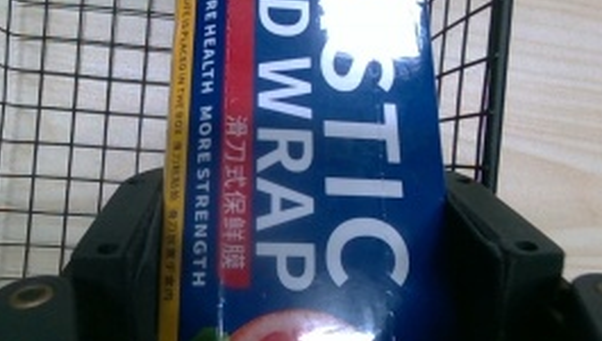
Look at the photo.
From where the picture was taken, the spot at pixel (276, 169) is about 0.082 meters away.
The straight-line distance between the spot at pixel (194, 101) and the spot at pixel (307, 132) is 0.020 meters.
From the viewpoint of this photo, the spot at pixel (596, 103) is 0.211 meters away.
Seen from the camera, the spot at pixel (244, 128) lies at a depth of 0.083 meters.
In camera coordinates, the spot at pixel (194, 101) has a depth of 0.084 meters.
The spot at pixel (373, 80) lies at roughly 0.090 meters from the camera.
